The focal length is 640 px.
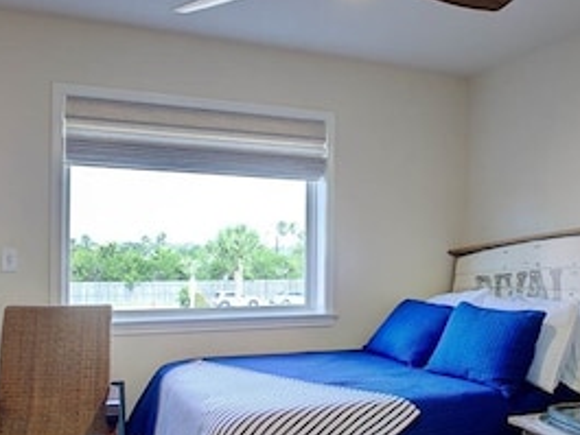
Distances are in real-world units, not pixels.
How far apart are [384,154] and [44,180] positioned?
1981mm

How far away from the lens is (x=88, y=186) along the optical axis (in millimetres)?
3497

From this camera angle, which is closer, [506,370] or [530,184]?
[506,370]

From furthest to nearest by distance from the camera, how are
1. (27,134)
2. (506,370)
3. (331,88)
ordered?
(331,88)
(27,134)
(506,370)

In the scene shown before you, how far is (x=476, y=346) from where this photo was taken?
9.41 feet

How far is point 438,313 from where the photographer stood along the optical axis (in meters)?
3.41

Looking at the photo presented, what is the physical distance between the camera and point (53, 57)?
11.1 feet

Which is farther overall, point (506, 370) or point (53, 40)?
point (53, 40)

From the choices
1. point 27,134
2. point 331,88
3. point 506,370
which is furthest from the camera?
point 331,88

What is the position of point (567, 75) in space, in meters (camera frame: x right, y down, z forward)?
(1.51, -0.77, 3.42)

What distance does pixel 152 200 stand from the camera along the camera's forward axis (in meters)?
3.62

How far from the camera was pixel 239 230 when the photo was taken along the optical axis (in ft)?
12.4

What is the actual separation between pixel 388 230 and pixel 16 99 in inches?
87.1

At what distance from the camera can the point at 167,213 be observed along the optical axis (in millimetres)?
3649

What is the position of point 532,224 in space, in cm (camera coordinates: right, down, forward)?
(141, 4, 361)

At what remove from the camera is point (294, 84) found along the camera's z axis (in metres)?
3.82

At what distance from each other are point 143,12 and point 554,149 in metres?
2.30

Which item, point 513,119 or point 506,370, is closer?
point 506,370

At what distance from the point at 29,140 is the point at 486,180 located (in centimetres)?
268

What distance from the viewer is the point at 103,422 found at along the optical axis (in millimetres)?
2917

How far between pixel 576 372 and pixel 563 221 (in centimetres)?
89

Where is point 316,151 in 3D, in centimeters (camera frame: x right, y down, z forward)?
(17, -39, 385)

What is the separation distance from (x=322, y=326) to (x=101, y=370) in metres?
1.33
